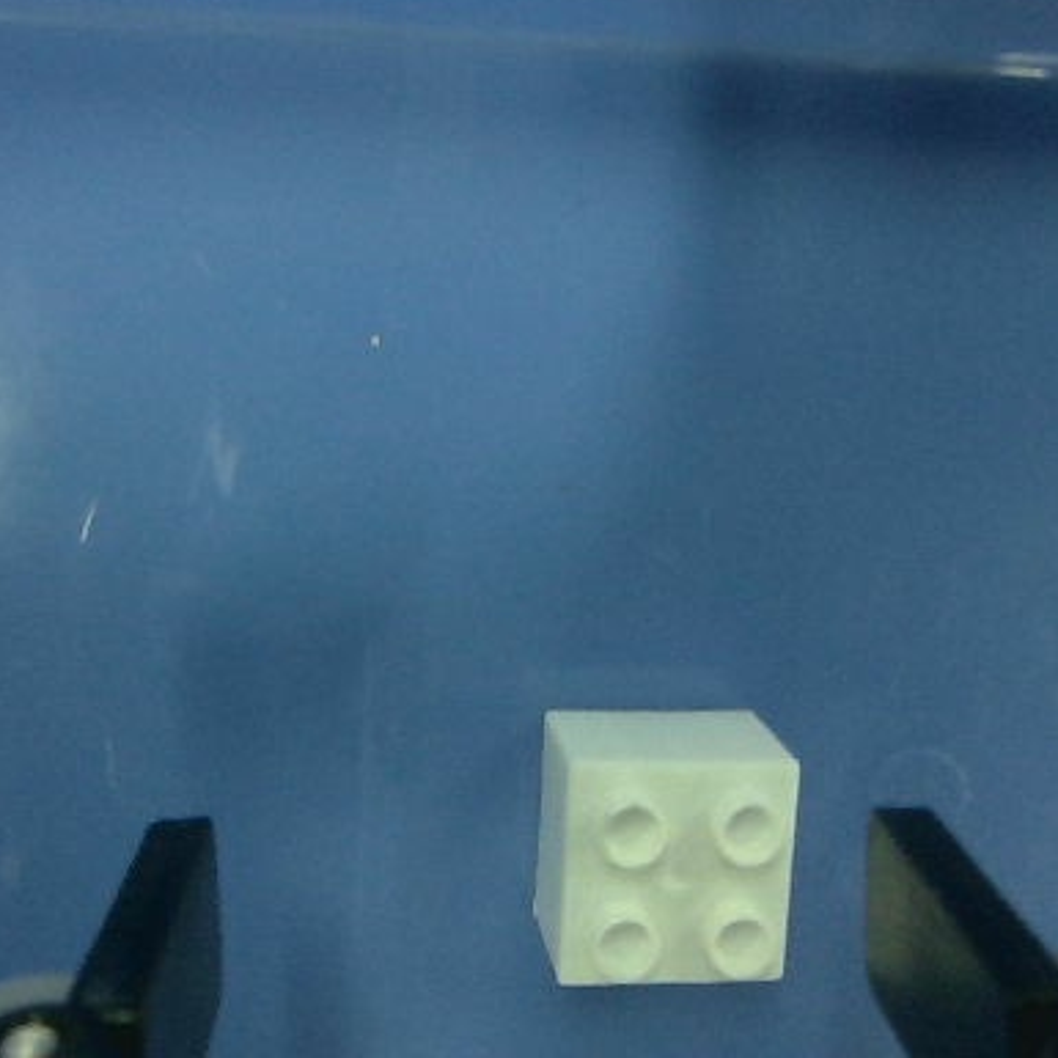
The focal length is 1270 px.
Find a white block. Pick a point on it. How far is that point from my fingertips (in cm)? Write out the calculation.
Where the fingertips would meet: at (534, 859), depth ≈ 16.0 cm
White block: at (669, 803), depth ≈ 17.5 cm
Ahead = object depth - fingertip depth = 17.5 - 16.0 = 1.5 cm
Right of the fingertips ≈ 2.0 cm
Down from the fingertips ≈ -0.2 cm
Distance = sqrt(ahead^2 + right^2 + down^2) = sqrt(1.5^2 + 2.0^2 + (-0.2)^2) = 2.5 cm
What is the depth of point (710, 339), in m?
0.187
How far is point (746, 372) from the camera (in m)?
0.188
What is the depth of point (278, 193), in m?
0.177
